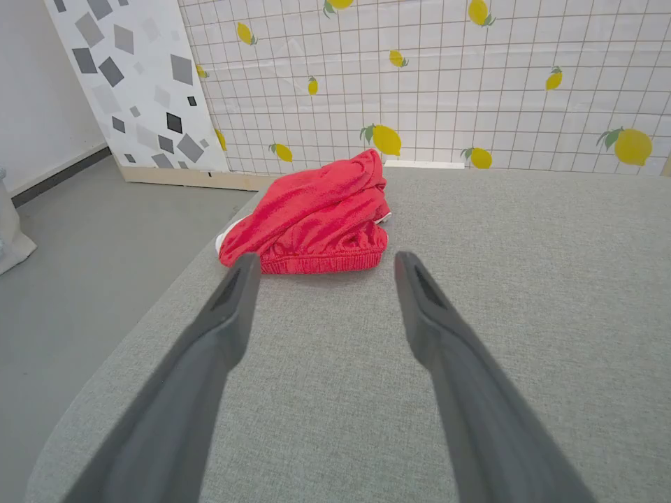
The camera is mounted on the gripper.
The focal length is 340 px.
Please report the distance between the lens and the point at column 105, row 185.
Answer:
About 145.8 centimetres.
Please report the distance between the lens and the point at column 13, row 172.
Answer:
About 131.4 centimetres.
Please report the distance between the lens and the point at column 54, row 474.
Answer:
About 23.7 centimetres.
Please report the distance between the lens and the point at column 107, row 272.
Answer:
About 98.4 centimetres.
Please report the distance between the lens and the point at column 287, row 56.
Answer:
About 89.0 centimetres.
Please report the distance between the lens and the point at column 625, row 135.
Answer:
About 79.8 centimetres.
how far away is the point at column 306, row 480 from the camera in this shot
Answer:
About 20.0 centimetres.
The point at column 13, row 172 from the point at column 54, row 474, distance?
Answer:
About 166.2 centimetres.
